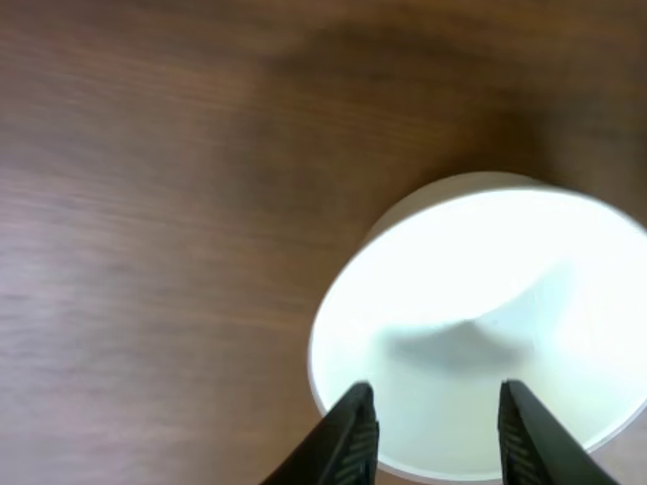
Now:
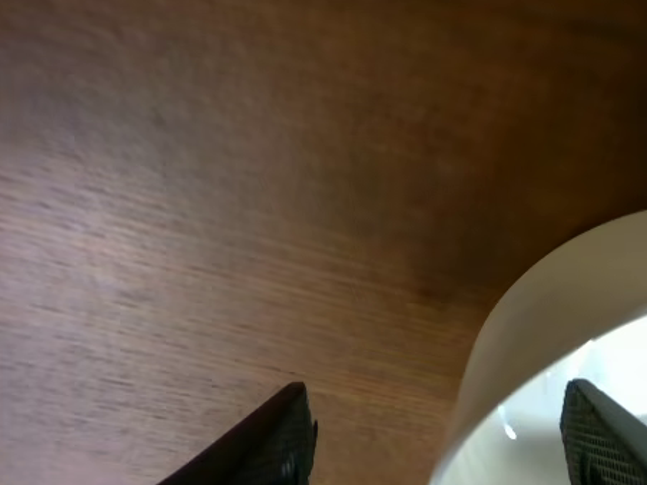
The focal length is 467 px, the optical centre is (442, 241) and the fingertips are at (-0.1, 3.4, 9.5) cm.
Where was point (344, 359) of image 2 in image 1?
[270, 298]
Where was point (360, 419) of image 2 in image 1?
[286, 342]
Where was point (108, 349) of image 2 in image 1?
[98, 309]
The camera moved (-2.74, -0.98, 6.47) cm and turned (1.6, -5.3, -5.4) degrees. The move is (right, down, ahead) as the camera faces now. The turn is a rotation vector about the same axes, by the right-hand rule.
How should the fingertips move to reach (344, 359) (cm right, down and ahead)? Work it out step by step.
Match in image 1: (270, 298)
Lens distortion: small
Corrected for the turn = (270, 298) rotated by (-1.6, 5.3, 5.4) degrees = (312, 295)
Disparity in y = 295 - 359 = -64 px
Pixels from centre = 295 - 241 = 54 px
Depth = (focal length * move down - pixels from centre * move ahead) / disparity = (467 * (-0.98) - 54 * 6.47) / (-64) = (-457.66 - 349.38) / (-64) = -807.04 / (-64) = 12.6 cm
Right of the camera = (x - centre x) * depth / focal length = (344 - 442) * 12.6 / 467 = -2.6 cm
Down from the camera = (y - centre y) * depth / focal length = (359 - 241) * 12.6 / 467 = 3.2 cm
From the fingertips = (right, down, depth) - fingertips = (-2.6, 3.2, 12.6) - (-0.1, 3.4, 9.5) = (-2.5, -0.2, 3.1) cm
Between the fingers? no
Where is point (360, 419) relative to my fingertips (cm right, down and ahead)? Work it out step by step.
Match in image 1: (286, 342)
Lens distortion: small
Corrected for the turn = (286, 342) rotated by (-1.6, 5.3, 5.4) degrees = (323, 340)
Disparity in y = 340 - 419 = -79 px
Pixels from centre = 340 - 241 = 99 px
Depth = (focal length * move down - pixels from centre * move ahead) / disparity = (467 * (-0.98) - 99 * 6.47) / (-79) = (-457.66 - 640.53) / (-79) = -1098.19 / (-79) = 13.9 cm
Right of the camera = (x - centre x) * depth / focal length = (360 - 442) * 13.9 / 467 = -2.4 cm
Down from the camera = (y - centre y) * depth / focal length = (419 - 241) * 13.9 / 467 = 5.3 cm
From the fingertips = (right, down, depth) - fingertips = (-2.4, 5.3, 13.9) - (-0.1, 3.4, 9.5) = (-2.3, 1.9, 4.4) cm
Between the fingers? no
